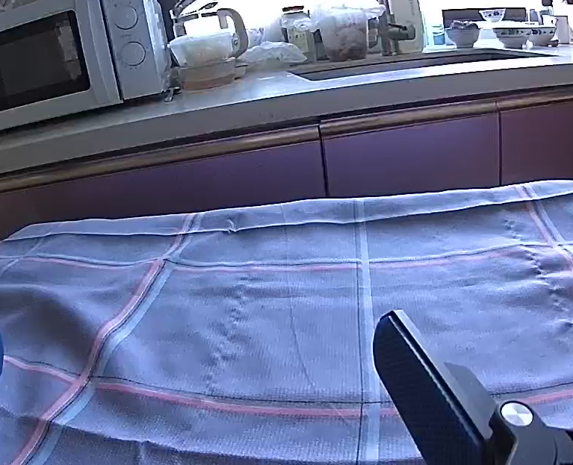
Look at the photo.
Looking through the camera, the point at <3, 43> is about 73 centimetres away.
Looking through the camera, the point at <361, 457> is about 19 centimetres away.
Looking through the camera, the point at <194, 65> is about 91 centimetres away.
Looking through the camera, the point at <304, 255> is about 37 centimetres away.
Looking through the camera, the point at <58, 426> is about 21 centimetres away.
